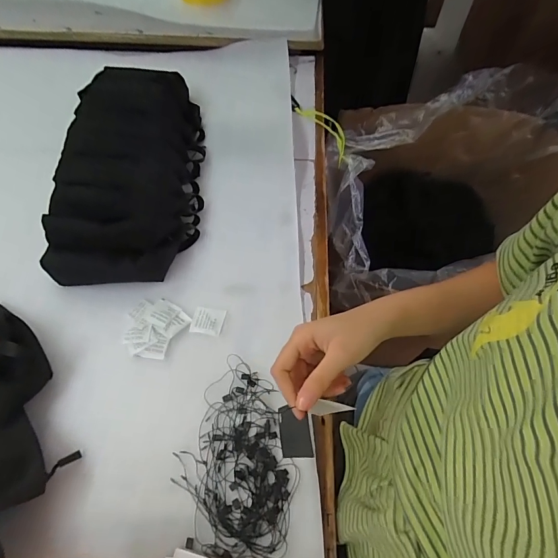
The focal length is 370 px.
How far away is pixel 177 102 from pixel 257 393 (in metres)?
0.534

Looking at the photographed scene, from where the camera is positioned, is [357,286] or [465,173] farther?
[465,173]

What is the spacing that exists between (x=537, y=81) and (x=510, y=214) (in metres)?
0.365

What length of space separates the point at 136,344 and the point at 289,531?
288mm

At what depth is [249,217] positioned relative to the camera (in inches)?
24.20

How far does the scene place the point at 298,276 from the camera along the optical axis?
21.98 inches

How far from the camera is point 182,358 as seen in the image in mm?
488

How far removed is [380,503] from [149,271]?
40.7cm

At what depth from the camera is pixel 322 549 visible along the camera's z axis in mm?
388

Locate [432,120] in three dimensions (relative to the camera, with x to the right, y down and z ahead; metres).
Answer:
(0.412, -0.426, 0.999)

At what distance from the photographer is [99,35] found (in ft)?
2.680

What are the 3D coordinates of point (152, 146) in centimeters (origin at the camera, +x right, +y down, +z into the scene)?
(-20.6, -21.6, 60.4)

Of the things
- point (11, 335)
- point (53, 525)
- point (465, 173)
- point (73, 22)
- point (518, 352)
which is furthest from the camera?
point (465, 173)

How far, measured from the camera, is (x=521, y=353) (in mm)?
263

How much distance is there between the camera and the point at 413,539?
1.073ft

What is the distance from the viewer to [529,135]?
3.228 ft

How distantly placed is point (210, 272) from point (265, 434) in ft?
0.792

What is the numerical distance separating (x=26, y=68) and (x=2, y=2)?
242 millimetres

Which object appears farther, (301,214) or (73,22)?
(73,22)

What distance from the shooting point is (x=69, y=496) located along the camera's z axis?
406 mm

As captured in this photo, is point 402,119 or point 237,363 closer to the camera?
point 237,363

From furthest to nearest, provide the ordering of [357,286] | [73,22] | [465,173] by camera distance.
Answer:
1. [465,173]
2. [73,22]
3. [357,286]

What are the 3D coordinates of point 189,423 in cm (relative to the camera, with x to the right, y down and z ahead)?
(-10.8, 17.4, 44.9)
